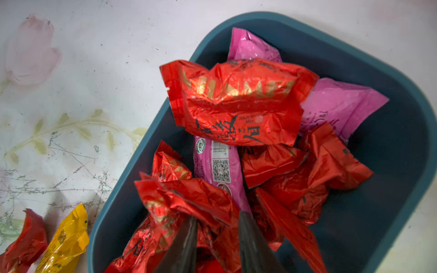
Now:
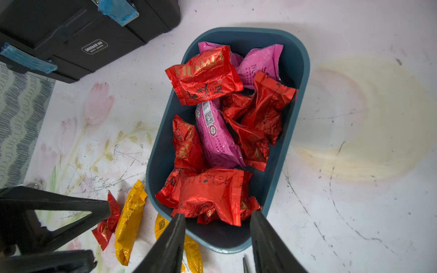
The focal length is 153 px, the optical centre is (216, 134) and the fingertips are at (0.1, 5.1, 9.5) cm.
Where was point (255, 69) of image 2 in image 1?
[322, 118]
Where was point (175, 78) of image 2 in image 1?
[177, 86]
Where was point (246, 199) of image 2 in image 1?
out of view
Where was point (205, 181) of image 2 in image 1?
out of view
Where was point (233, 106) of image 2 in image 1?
[264, 158]
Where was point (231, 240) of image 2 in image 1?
out of view
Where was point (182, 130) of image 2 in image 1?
[169, 178]
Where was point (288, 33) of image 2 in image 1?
[408, 83]
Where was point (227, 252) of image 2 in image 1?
out of view
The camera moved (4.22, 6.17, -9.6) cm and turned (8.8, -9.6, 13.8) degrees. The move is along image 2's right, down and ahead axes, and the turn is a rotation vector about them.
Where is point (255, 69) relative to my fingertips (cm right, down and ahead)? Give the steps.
Same point in image 1: (322, 118)
Lens distortion: small
Corrected for the turn = (322, 118) rotated by (-8.8, 9.6, -13.8) degrees = (357, 110)
Disparity in x = 357 - 255 = 102 px
Pixels from centre = 357 - 216 = 141 px
Depth = (focal length × move right - pixels from centre × move ahead) / disparity = (153 × 4.22 - 141 × (-9.6)) / 102 = (645.66 - (-1353.6)) / 102 = 1999.26 / 102 = 19.6 cm
Right of the camera ≈ 5.0 cm
Down from the camera ≈ -7.7 cm
Offset = (right, down, depth) - fingertips = (5.0, -7.7, 19.6) - (0.1, 5.1, 9.5) = (4.9, -12.8, 10.1) cm
Is that point where the fingertips would close? no
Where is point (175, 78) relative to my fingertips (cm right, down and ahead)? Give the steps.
Same point in image 1: (177, 86)
Lens distortion: small
Corrected for the turn = (177, 86) rotated by (-8.8, 9.6, -13.8) degrees = (197, 119)
Disparity in y = 119 - 78 = 41 px
Pixels from centre = 119 - 134 = -15 px
Depth = (focal length × move down - pixels from centre × move ahead) / disparity = (153 × 6.17 - (-15) × (-9.6)) / 41 = (944.01 - 144) / 41 = 800.01 / 41 = 19.5 cm
Right of the camera ≈ -5.1 cm
Down from the camera ≈ -6.6 cm
Offset = (right, down, depth) - fingertips = (-5.1, -6.6, 19.5) - (0.1, 5.1, 9.5) = (-5.2, -11.7, 10.0) cm
Is that point where the fingertips would close? no
